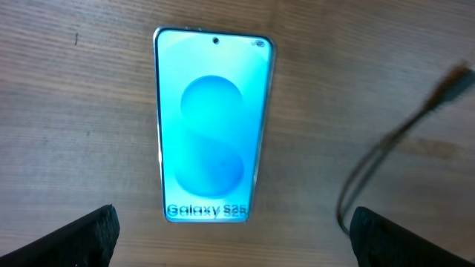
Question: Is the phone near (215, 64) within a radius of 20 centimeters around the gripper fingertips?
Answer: yes

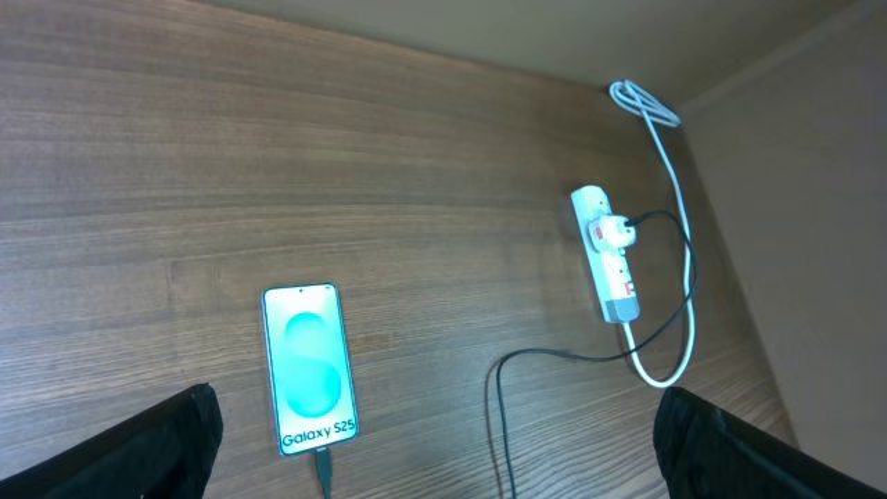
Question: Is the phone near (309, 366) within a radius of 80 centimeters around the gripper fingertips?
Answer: yes

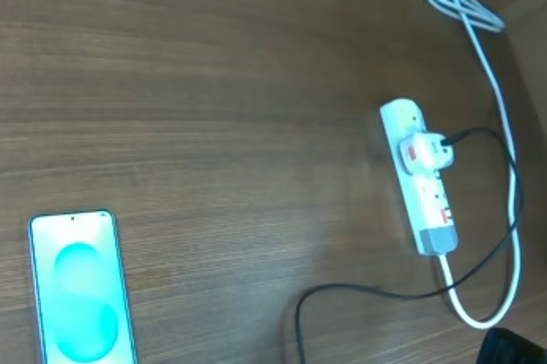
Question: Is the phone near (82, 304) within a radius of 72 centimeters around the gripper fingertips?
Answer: yes

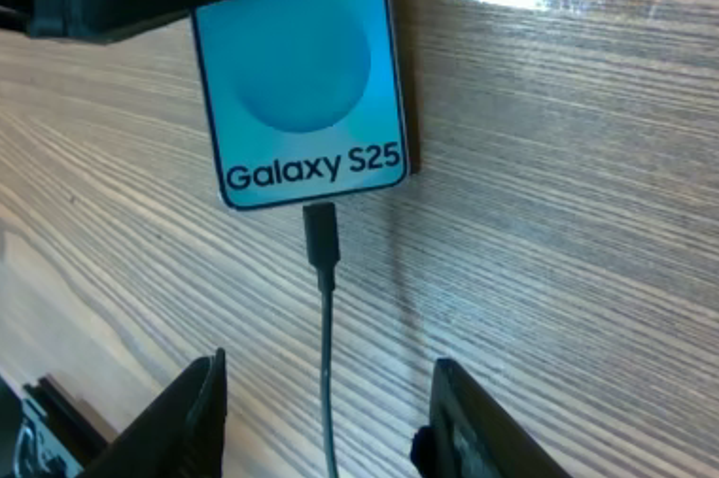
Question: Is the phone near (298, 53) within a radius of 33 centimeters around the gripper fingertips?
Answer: yes

